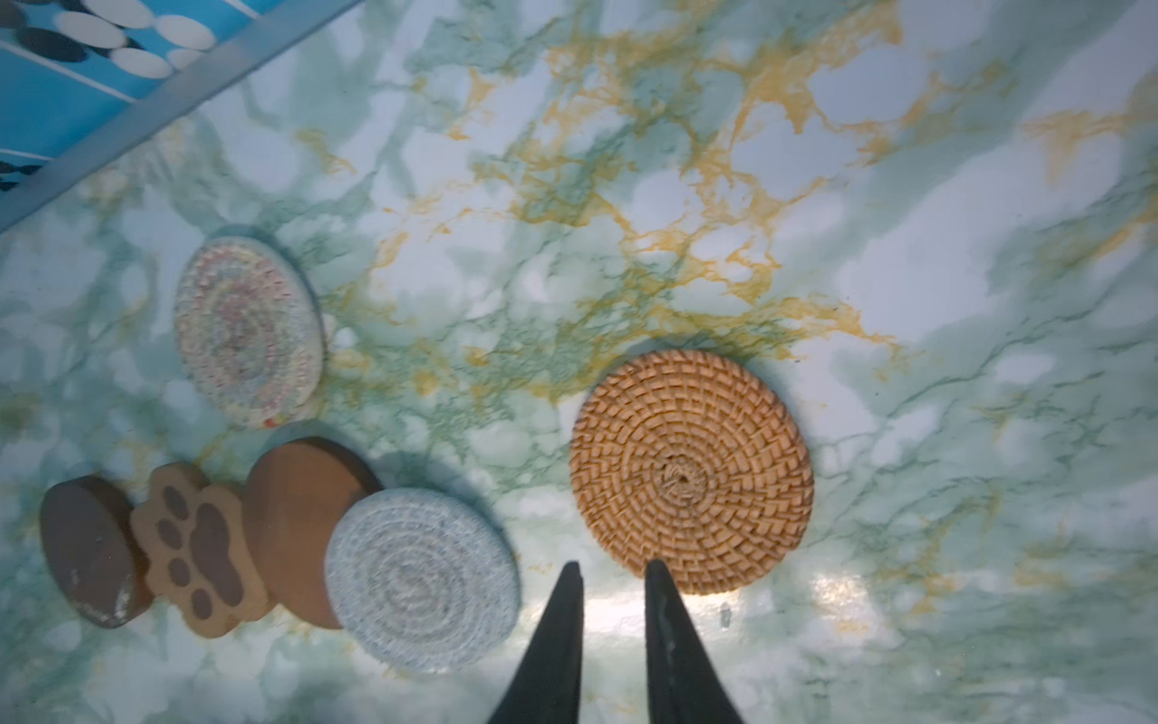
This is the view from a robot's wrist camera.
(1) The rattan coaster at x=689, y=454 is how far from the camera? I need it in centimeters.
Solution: 17.6 cm
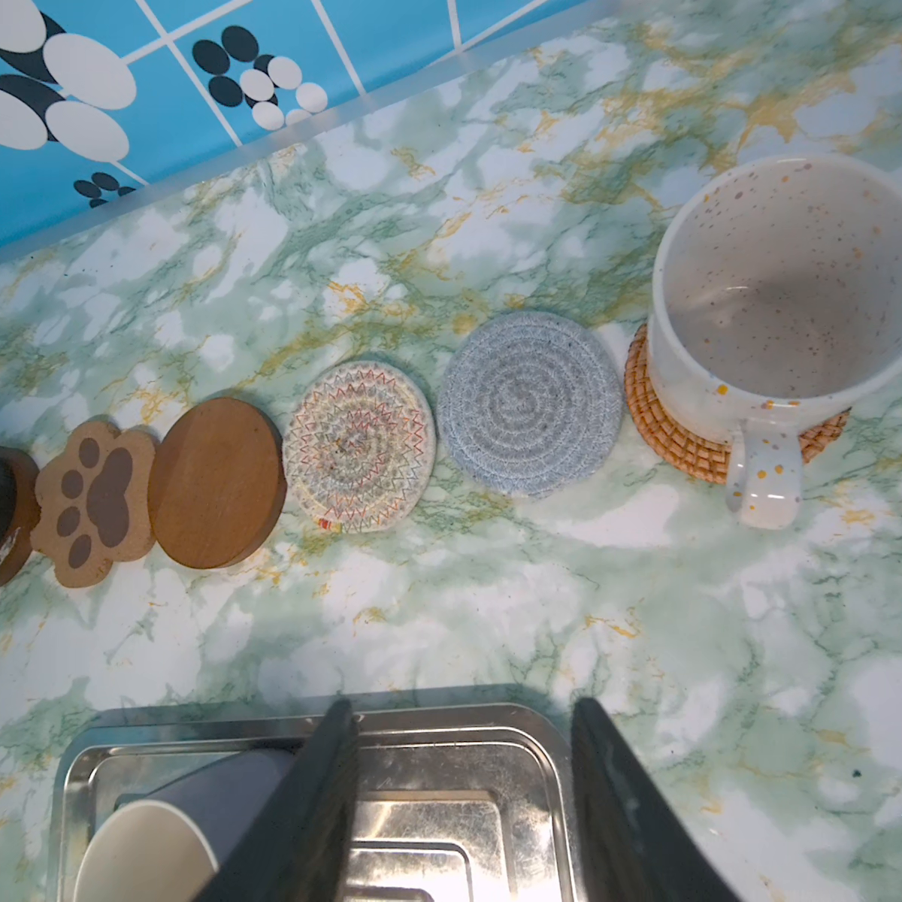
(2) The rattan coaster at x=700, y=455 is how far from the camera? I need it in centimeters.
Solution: 26.3 cm
